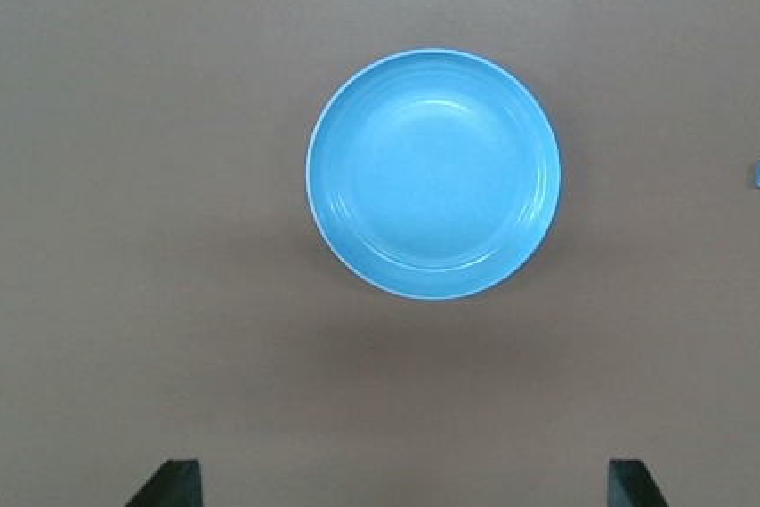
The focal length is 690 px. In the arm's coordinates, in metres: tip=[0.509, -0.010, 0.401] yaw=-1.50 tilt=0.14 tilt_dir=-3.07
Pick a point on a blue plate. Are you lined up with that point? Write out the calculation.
Blue plate: at (435, 157)
Going straight down, the gripper lands at: (436, 181)
Gap right in the picture ≈ -0.002 m
Gap up in the picture ≈ 0.019 m
Picture right, in the arm's axes = (cos(yaw), sin(yaw)) = (cos(-1.50), sin(-1.50)) = (0.071, -0.997)
Picture up, in the arm's axes = (-sin(yaw), cos(yaw)) = (0.997, 0.071)
Move = gap right * picture right + gap up * picture up = -0.002 * (0.071, -0.997) + 0.019 * (0.997, 0.071) = (0.019, 0.003) m
Target = tip + move = (0.509, -0.010) + (0.019, 0.003) = (0.528, -0.007) m
Distance to move = sqrt(0.019^2 + 0.003^2) = 0.019 m
Lined up (within 0.02 m)? 0.019 < 0.02, so yes
